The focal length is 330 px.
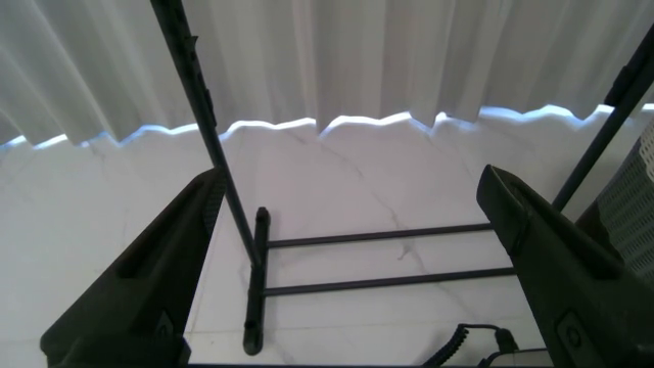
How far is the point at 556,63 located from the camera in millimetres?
1188

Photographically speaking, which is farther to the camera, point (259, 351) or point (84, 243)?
point (84, 243)

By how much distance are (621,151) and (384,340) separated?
1101 mm

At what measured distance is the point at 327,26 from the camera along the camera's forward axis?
1.082 metres

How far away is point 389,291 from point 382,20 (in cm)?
83.8

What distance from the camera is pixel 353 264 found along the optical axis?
0.879 metres

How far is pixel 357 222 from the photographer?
983mm

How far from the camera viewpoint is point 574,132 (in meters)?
1.259

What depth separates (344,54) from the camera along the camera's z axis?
116.8cm

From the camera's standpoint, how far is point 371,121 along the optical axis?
134.2cm

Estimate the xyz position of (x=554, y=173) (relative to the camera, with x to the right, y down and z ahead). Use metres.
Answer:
(0.763, -0.038, 1.097)

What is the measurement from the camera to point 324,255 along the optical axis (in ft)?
2.963

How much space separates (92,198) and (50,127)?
0.439 meters

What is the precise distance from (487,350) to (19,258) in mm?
1249

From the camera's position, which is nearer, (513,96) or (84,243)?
(84,243)

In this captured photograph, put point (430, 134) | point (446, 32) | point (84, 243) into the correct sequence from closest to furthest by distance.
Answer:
point (84, 243), point (446, 32), point (430, 134)

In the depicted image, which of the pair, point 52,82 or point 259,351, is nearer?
point 259,351

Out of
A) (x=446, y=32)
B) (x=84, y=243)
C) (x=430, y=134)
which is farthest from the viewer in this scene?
(x=430, y=134)

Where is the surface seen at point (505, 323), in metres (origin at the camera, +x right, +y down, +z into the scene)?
(0.408, 0.315, 0.746)

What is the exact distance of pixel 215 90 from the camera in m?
1.198

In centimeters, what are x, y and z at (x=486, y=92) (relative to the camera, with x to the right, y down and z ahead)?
(62.3, -35.7, 127.3)

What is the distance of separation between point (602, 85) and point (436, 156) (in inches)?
26.67

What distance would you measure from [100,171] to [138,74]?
0.379 m
